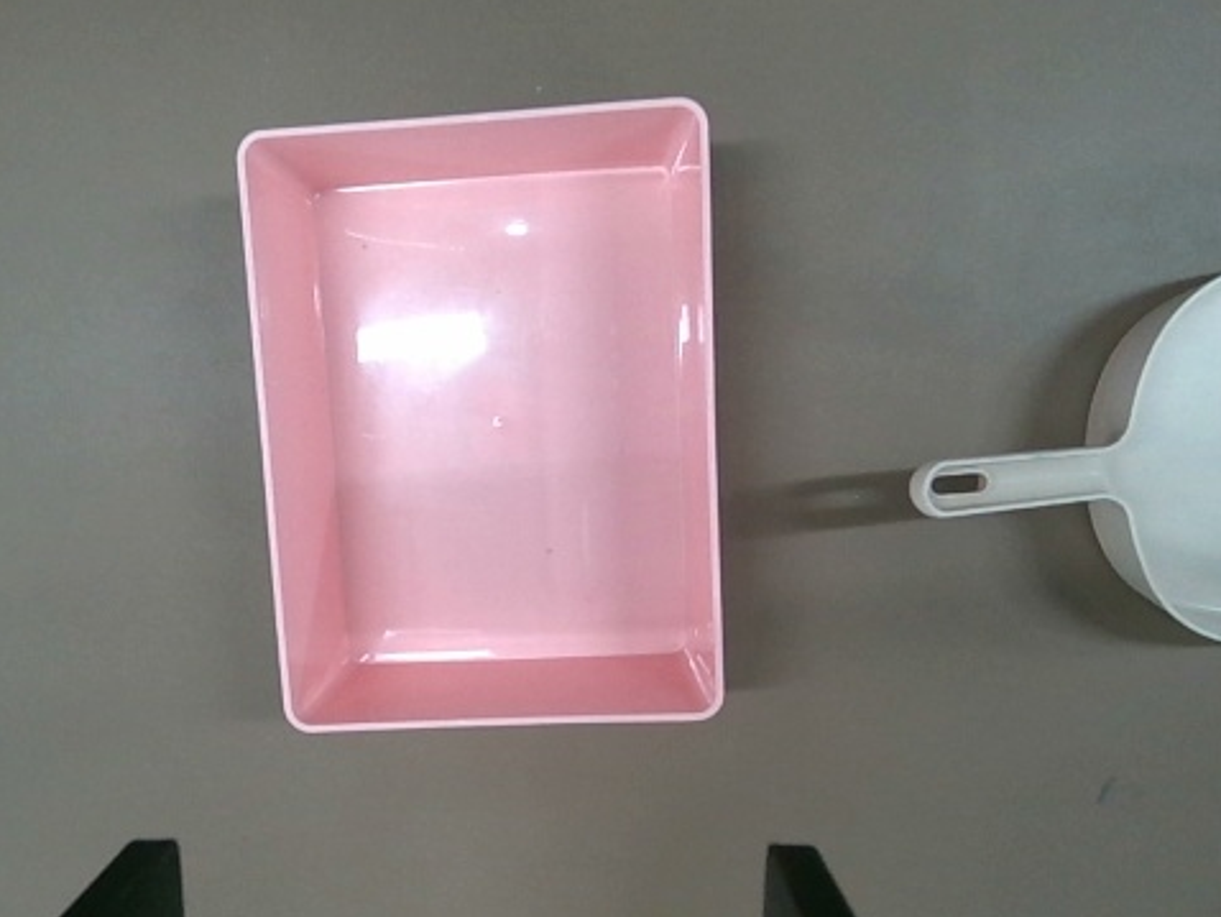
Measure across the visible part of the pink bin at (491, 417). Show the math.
Physical size ≈ 32.1 cm
Edges: (472, 116), (491, 724)
Apparent size = sqrt((491 - 472)^2 + (724 - 116)^2) = 608 px
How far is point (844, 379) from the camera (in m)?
0.60
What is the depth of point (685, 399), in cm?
60.2
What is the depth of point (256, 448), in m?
0.63
